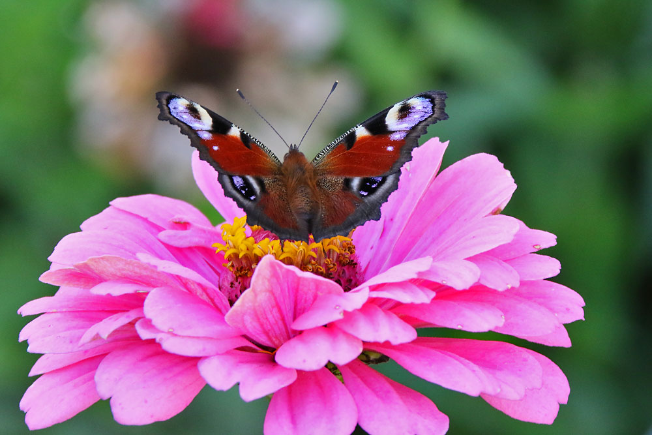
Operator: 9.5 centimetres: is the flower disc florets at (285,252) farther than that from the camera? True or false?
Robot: True
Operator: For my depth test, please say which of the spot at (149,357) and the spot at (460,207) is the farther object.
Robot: The spot at (460,207)
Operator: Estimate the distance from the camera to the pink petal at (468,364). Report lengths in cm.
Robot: Roughly 17.4 centimetres
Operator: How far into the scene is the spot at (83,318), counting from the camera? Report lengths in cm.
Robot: Roughly 18.8 centimetres
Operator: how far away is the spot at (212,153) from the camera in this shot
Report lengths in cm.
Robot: Roughly 19.9 centimetres
